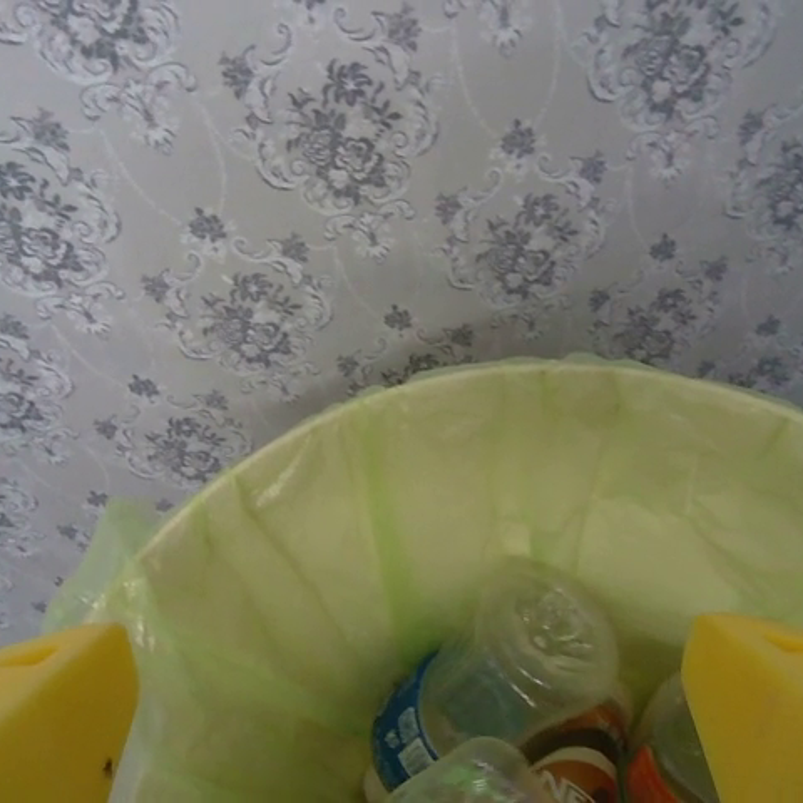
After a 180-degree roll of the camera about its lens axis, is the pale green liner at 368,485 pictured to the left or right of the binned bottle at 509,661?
right
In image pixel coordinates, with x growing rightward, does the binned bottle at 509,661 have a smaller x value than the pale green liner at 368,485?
no
